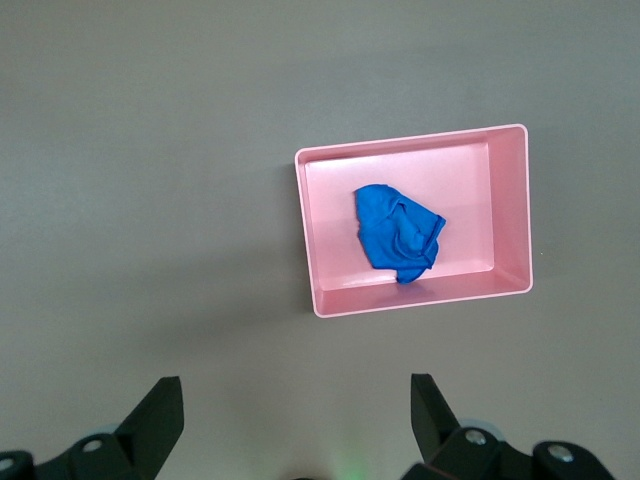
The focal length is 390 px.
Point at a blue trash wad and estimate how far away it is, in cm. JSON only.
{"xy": [397, 231], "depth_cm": 62.1}
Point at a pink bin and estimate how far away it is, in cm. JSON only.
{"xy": [471, 190], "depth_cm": 62.9}
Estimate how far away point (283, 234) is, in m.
0.631
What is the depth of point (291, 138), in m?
0.607
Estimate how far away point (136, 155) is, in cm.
60.8
